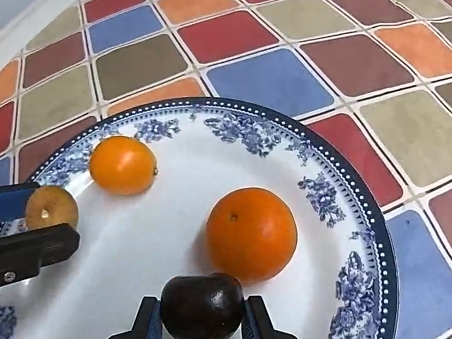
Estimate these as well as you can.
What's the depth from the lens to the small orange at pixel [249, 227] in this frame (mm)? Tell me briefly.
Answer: About 133 mm from the camera.
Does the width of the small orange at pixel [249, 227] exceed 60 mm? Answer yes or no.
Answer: No
